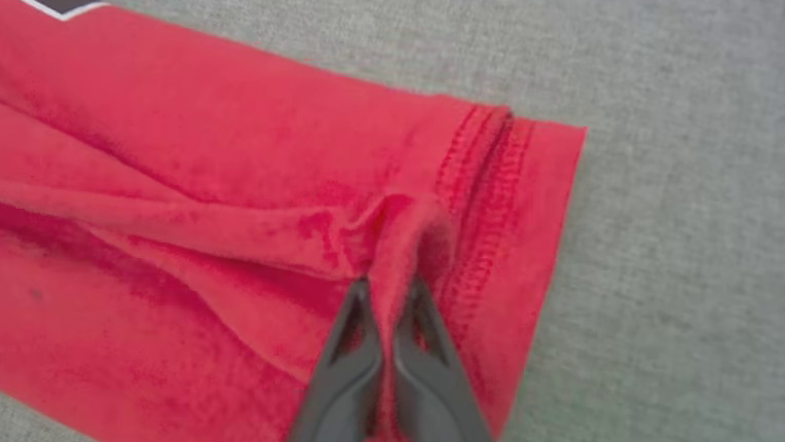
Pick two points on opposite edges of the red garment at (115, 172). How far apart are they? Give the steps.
Real size: about 12.1 cm
Edges: (45, 414), (159, 21)
Size in the image = sqrt((159 - 45)^2 + (414 - 21)^2) = 409 px
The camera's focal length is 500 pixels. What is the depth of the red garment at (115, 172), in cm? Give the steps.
Depth = focal length * real size / size in the image = 500 * 12.1 / 409 = 14.8 cm
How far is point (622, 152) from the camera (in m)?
0.14
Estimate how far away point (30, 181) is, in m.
0.14
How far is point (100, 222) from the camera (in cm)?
13.7
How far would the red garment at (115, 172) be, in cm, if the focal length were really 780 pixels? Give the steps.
Depth = focal length * real size / size in the image = 780 * 12.1 / 409 = 23.1 cm
